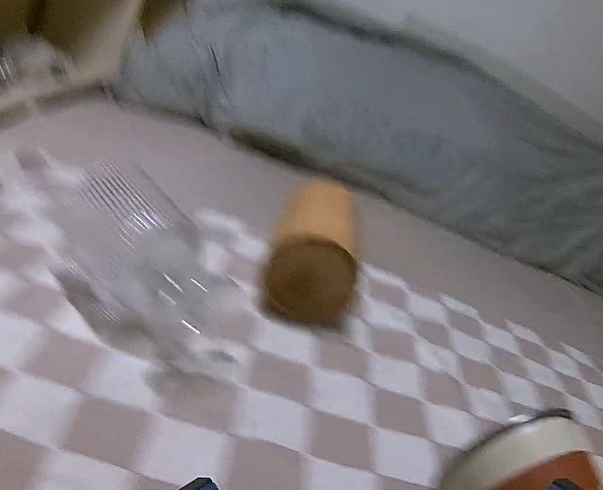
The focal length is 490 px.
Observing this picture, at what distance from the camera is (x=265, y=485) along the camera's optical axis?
21.1 centimetres

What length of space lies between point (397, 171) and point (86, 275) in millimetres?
796

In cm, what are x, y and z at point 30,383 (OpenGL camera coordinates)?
(-14.1, -6.0, -21.8)

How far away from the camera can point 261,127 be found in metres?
0.948

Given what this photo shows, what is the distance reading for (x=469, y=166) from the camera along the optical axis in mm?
1008

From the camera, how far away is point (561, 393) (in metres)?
0.383

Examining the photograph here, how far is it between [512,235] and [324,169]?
432 mm

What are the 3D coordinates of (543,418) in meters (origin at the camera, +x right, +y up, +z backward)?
(0.110, -0.077, -0.196)

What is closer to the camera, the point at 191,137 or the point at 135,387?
the point at 135,387

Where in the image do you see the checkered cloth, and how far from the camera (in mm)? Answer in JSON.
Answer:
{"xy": [54, 447], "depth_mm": 190}

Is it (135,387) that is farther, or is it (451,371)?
(451,371)

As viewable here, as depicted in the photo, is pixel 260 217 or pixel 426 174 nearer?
pixel 260 217

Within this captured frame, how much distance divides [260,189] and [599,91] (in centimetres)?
111.5

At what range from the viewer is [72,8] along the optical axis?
96.0cm

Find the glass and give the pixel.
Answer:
(140, 262)

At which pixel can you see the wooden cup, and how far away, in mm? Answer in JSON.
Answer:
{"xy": [312, 262], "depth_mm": 333}

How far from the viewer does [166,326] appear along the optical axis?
268 millimetres

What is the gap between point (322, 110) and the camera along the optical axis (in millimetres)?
959

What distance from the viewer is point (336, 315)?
1.142ft

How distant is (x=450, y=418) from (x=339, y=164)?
2.398ft
